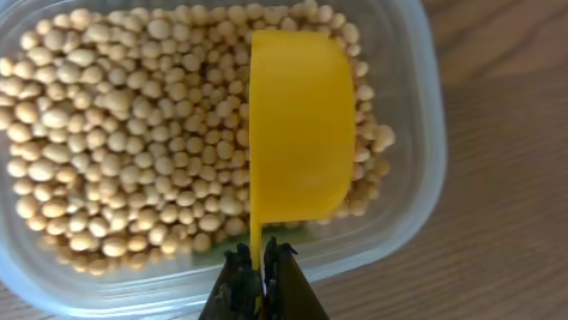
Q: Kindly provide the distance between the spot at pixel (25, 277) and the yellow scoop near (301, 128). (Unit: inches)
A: About 3.8 inches.
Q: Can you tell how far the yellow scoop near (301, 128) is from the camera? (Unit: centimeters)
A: About 10.0 centimeters.
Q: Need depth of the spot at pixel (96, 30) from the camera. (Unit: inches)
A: 5.1 inches from the camera.
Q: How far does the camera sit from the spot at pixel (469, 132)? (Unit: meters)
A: Roughly 0.234 meters.
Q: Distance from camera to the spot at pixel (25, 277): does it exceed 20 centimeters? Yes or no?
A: no
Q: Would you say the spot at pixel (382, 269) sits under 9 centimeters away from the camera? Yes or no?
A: no
